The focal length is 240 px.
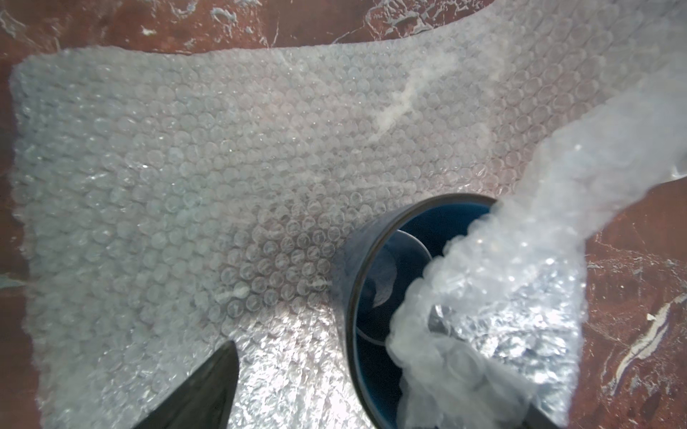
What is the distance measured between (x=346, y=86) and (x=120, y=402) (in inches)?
9.08

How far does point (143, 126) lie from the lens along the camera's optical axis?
149mm

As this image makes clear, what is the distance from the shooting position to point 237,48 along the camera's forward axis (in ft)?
0.540

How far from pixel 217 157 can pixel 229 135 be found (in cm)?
1.6

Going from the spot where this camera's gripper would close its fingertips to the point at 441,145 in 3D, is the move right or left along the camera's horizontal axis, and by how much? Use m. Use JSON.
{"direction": "right", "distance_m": 0.078}

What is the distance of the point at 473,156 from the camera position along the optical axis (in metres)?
0.194

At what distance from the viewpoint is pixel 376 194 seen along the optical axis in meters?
0.175

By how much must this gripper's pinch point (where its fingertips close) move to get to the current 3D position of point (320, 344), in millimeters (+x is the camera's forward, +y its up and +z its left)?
(62, -30, 14)

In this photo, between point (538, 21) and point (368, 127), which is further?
point (538, 21)

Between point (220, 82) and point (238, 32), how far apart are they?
0.120 ft

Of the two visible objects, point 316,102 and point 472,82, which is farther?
point 472,82

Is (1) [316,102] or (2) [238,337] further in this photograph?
(1) [316,102]

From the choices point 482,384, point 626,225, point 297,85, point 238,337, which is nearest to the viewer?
point 482,384

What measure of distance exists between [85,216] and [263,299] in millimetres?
110

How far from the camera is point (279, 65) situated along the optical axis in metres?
0.169

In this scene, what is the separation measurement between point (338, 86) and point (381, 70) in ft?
0.124

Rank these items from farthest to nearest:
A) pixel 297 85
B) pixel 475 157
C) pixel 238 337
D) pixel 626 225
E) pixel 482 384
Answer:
pixel 626 225, pixel 475 157, pixel 297 85, pixel 238 337, pixel 482 384

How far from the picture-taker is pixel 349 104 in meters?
0.177

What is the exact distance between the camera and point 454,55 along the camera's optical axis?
0.654 feet

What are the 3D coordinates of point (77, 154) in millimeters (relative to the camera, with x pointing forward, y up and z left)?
(140, 32, 155)

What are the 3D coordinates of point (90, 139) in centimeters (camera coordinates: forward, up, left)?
(14.2, 4.1, 14.9)

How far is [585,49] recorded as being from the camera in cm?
23.1

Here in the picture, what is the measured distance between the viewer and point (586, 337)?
0.200 m

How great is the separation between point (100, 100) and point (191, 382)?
168 mm

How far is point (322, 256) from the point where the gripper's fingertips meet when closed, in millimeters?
73

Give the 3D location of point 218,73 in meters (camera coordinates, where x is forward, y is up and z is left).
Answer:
(0.160, 0.088, 0.082)

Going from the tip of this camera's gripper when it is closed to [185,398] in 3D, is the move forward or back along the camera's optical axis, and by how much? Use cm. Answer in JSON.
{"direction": "back", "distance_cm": 2.9}
